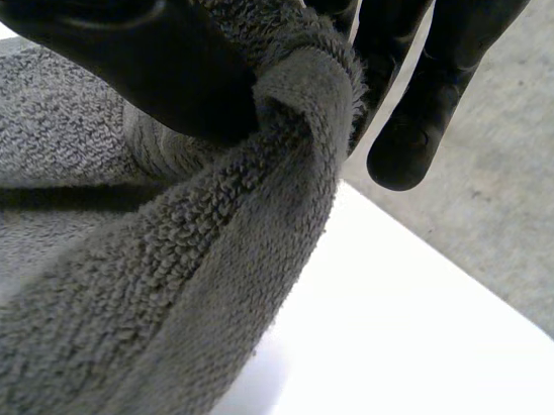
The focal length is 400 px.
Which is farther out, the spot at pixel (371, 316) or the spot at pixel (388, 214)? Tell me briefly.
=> The spot at pixel (388, 214), by depth.
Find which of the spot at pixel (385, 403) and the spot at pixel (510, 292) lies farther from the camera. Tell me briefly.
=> The more distant is the spot at pixel (510, 292).
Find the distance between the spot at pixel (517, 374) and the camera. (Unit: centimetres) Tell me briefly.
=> Approximately 47.1 cm.
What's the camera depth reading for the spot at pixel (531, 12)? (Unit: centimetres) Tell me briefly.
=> About 50.3 cm from the camera.
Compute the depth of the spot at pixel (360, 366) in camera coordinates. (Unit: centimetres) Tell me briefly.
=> The spot at pixel (360, 366) sits about 36.7 cm away.
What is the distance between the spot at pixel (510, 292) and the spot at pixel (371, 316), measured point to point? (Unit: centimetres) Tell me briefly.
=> They're about 31.5 cm apart.
